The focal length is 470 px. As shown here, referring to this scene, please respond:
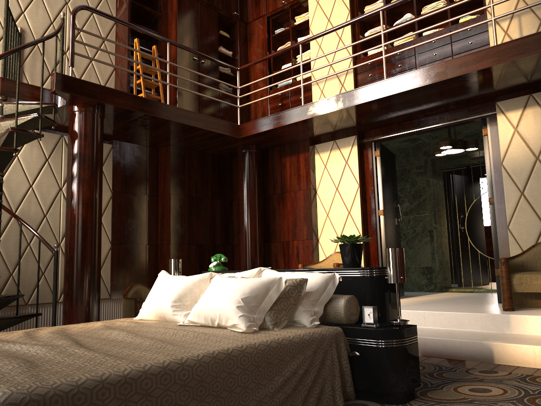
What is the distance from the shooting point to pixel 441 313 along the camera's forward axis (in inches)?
151

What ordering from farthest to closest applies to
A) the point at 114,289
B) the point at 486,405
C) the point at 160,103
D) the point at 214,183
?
the point at 214,183 → the point at 114,289 → the point at 160,103 → the point at 486,405

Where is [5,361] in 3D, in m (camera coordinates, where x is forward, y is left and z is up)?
(1.60, 0.90, -0.54)

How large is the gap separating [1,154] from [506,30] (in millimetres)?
4569

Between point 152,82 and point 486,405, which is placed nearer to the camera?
point 486,405

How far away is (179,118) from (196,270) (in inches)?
78.2

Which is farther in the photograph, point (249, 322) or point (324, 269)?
point (324, 269)

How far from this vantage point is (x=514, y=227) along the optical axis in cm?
419

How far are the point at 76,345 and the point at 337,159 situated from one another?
4131mm

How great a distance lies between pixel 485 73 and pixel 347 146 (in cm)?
185

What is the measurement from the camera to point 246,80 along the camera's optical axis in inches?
262

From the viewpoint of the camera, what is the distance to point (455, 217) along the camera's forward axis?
21.2 ft

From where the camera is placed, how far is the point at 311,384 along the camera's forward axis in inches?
82.8

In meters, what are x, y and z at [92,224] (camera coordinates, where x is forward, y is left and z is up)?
(4.17, 1.59, -0.20)

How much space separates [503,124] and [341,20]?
2.36m

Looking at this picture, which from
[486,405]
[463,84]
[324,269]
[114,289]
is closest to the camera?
[486,405]

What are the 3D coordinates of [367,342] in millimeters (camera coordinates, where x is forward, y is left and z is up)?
(2330, -482, -695)

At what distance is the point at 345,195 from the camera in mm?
5400

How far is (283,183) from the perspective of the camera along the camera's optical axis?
19.4 ft

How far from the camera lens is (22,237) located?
4.61 meters

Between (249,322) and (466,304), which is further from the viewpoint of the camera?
(466,304)

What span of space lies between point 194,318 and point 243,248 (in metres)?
3.33

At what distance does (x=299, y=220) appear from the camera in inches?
224
